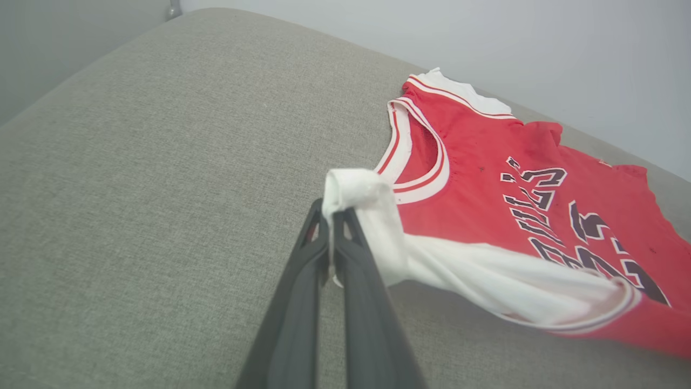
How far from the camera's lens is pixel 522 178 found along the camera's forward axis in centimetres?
29.4

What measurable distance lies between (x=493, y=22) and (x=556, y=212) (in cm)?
44.9

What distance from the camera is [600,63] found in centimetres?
53.7

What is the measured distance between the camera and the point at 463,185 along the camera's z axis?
0.836ft

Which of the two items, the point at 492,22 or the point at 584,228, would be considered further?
the point at 492,22

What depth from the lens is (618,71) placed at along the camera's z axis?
21.18 inches

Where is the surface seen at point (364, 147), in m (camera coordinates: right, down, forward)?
(0.020, -0.038, 0.267)

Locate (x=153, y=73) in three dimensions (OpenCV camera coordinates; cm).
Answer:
(-20.2, -11.7, 27.4)

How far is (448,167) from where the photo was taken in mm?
262

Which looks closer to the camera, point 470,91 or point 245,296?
point 245,296

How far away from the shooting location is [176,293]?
6.36 inches

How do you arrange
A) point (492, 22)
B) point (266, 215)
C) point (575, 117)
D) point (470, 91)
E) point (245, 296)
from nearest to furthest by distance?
point (245, 296) < point (266, 215) < point (470, 91) < point (492, 22) < point (575, 117)

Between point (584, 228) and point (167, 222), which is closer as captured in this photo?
point (167, 222)

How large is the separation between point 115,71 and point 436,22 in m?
0.561

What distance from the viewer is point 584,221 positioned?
0.897 ft

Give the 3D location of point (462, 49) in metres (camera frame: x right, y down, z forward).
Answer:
(0.259, -0.297, 0.576)

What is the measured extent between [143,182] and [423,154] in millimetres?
245

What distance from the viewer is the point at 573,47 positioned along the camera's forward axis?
528 millimetres

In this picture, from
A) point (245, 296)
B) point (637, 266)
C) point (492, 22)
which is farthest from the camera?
point (492, 22)

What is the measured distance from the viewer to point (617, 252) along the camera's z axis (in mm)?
254

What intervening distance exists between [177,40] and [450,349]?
1.435ft

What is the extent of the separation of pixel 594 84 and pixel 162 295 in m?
0.834
